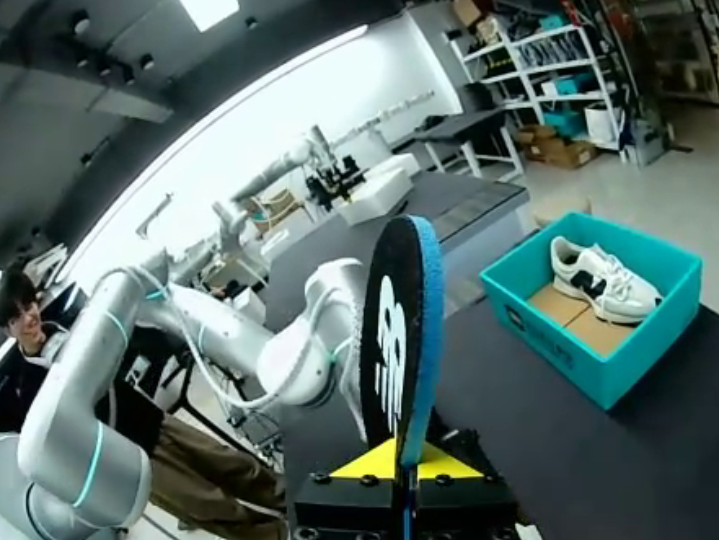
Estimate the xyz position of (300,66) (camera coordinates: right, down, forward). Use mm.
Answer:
(-887, -2801, 4067)

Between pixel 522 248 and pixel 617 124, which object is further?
pixel 617 124

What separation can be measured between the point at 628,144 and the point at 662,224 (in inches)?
48.47

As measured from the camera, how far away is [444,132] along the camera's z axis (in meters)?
3.48

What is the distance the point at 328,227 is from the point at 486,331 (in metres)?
1.78

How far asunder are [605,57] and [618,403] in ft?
10.62

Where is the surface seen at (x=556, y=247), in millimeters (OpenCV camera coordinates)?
(429, -61, 666)

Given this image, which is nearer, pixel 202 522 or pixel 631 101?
pixel 202 522

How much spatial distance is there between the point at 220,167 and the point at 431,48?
10.836 ft

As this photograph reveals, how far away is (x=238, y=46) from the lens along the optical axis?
3.71 m

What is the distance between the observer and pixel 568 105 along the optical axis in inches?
121.42

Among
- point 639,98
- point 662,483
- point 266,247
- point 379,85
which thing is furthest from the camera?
point 379,85

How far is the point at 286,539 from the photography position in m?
1.33

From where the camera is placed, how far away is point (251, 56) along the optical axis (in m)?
3.80

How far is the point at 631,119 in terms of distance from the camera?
2178mm

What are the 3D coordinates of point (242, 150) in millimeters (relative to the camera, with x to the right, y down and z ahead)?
(-1623, -1640, 4302)

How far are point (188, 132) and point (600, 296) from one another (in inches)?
188.50

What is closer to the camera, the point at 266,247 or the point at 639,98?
the point at 639,98

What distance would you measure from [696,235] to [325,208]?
325.2 centimetres

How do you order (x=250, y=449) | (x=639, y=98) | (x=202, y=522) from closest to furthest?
(x=202, y=522), (x=250, y=449), (x=639, y=98)

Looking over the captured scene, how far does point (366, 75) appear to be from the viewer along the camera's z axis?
4.23 metres

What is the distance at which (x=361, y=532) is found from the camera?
0.07 meters

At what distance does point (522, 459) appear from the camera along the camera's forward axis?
0.45 m
